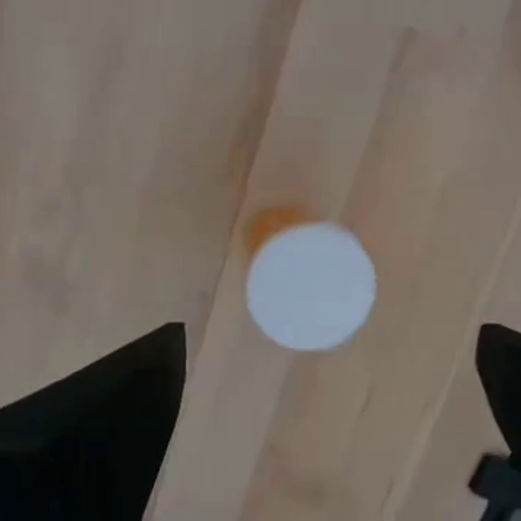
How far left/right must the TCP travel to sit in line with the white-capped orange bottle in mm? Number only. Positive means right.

-5

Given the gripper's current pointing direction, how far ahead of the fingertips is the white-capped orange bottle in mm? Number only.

56

